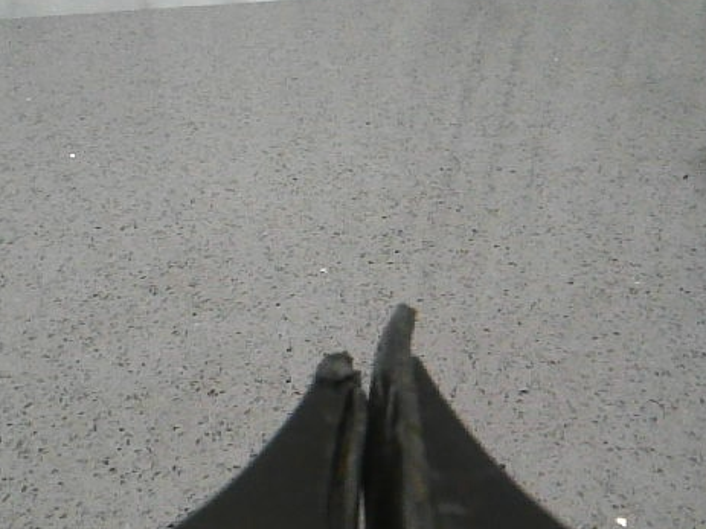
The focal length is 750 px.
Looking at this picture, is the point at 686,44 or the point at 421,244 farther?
the point at 686,44

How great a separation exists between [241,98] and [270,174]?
0.118m

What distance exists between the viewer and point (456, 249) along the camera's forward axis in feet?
1.361

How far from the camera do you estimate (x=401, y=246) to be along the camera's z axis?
16.44 inches

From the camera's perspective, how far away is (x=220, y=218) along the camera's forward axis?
44.4 centimetres

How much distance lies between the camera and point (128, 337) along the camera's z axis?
14.44 inches

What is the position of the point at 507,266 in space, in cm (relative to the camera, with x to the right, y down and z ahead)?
(8.3, 0.1, 40.1)

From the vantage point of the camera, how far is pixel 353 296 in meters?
0.385

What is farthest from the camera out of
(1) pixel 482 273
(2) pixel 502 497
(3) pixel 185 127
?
(3) pixel 185 127

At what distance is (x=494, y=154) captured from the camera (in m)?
0.495

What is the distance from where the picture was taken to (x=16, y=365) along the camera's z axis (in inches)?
13.94

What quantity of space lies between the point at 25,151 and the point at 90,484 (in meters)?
0.292

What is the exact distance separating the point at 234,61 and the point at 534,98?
0.251 m

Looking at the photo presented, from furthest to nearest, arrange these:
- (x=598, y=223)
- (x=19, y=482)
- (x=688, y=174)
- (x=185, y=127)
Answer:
(x=185, y=127) → (x=688, y=174) → (x=598, y=223) → (x=19, y=482)

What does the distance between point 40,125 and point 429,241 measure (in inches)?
12.06

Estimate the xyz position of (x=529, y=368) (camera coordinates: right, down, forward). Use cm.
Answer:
(8.1, 4.7, 34.2)

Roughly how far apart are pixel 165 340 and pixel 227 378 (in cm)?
4.2

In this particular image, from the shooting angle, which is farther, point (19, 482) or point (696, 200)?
point (696, 200)

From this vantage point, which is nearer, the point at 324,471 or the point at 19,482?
the point at 324,471

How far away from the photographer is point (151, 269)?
0.408 metres

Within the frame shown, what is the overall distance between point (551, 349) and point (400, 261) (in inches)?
3.85

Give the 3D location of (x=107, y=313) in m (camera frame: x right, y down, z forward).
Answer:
(-0.123, 0.024, 0.381)

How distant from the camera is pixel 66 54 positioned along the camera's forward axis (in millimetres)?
647
